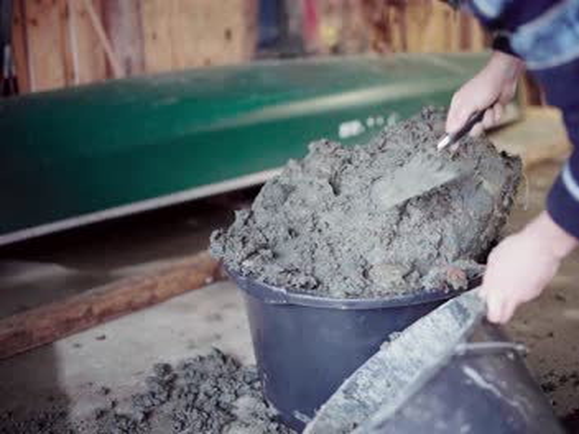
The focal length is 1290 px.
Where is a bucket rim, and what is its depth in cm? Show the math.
Location: (334, 303)
Endpoints: (232, 280), (472, 286)
Apparent span = √((472 - 232)² + (286 - 280)²) = 240 px
True span ≈ 35.2 cm
Distance from the camera = focal length × true span / apparent span = 1290 × 35.2 / 240 = 189.2 cm
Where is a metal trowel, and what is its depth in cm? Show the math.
Location: (423, 171)
Endpoints: (379, 204), (484, 110)
Apparent span = √((484 - 379)² + (204 - 110)²) = 141 px
True span ≈ 21.2 cm
Distance from the camera = focal length × true span / apparent span = 1290 × 21.2 / 141 = 194.0 cm
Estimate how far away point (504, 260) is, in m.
1.61
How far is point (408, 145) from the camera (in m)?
2.04
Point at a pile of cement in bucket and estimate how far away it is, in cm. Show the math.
Location: (362, 234)
Endpoints: (211, 250), (517, 184)
Apparent span = √((517 - 211)² + (250 - 184)²) = 313 px
True span ≈ 47.9 cm
Distance from the camera = focal length × true span / apparent span = 1290 × 47.9 / 313 = 197.4 cm
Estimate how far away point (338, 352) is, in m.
1.90
